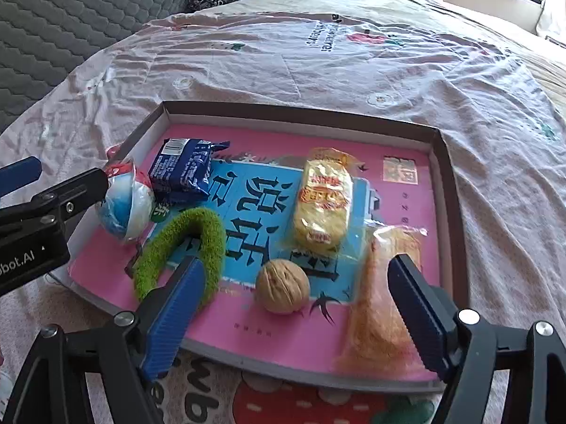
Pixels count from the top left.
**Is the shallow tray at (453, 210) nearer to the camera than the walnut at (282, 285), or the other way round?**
the walnut

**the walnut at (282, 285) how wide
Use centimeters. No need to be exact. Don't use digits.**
three centimetres

